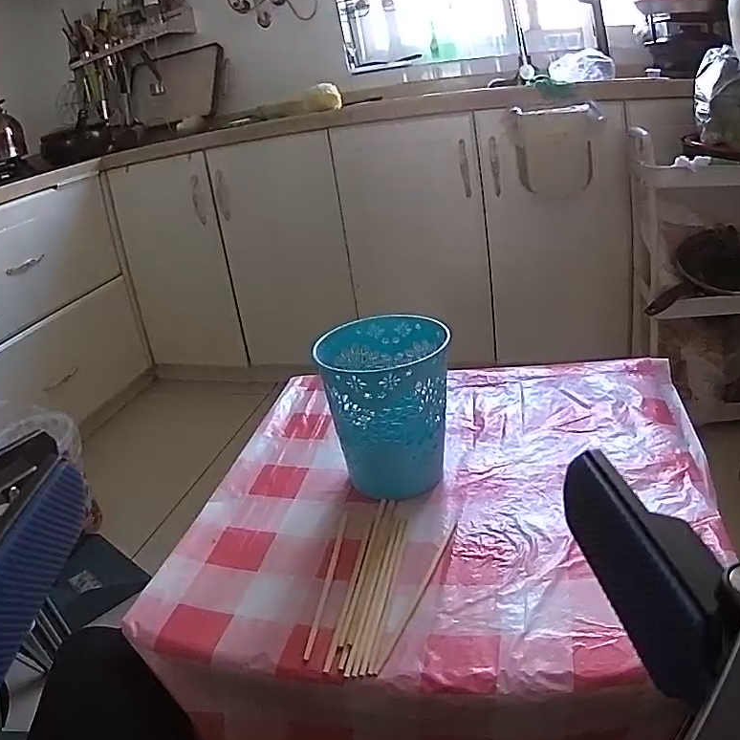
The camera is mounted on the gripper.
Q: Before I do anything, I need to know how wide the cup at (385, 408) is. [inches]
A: My estimate is 4.4 inches.
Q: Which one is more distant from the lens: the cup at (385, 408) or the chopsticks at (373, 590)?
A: The cup sits farther back.
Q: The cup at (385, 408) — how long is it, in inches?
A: Approximately 7.7 inches.
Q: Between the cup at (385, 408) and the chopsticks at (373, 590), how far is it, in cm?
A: About 16.6 centimetres apart.
